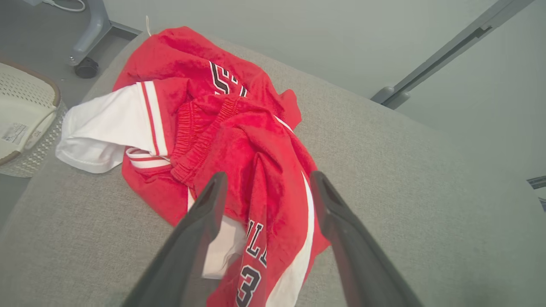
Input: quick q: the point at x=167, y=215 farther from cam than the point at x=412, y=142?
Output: no
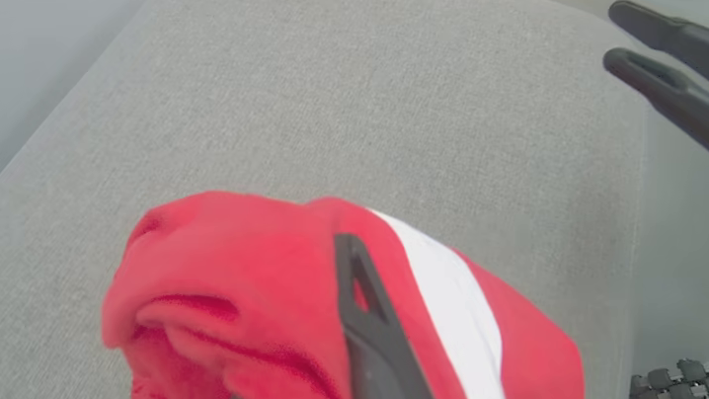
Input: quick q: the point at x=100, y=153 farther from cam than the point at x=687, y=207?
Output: no
